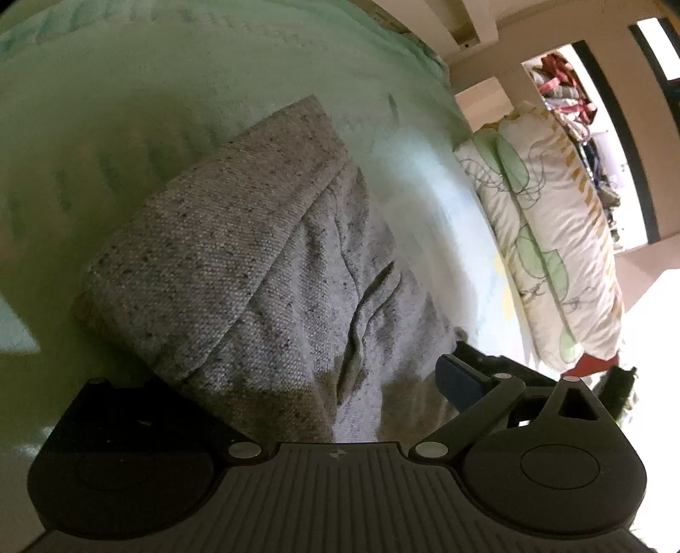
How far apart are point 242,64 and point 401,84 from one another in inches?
15.49

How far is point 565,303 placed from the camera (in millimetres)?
602

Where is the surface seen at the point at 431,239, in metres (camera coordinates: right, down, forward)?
(0.116, -0.052, 0.401)

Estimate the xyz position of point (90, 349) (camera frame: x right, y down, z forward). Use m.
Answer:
(-0.124, 0.034, 0.116)

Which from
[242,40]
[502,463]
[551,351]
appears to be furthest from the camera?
[551,351]

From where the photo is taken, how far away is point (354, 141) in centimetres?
33.4

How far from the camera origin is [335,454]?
0.204 feet

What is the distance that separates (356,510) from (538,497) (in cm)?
3.6

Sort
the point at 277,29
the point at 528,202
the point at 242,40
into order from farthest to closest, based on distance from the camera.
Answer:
the point at 528,202 → the point at 277,29 → the point at 242,40

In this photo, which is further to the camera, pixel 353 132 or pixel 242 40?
pixel 353 132

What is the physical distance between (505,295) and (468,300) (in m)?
0.218

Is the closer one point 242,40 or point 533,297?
point 242,40

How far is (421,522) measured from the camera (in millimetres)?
42

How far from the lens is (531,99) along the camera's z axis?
75.5cm

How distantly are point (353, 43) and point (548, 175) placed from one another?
0.449 m

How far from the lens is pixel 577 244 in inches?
21.21

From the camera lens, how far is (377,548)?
0.121ft

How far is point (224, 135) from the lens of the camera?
0.210 m

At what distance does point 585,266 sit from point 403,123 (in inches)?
19.73

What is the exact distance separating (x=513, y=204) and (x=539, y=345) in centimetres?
38.3

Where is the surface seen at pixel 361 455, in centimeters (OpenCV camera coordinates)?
(0.4, 3.9, 6.2)

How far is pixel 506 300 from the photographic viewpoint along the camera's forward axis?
23.23 inches

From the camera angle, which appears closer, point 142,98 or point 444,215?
point 142,98
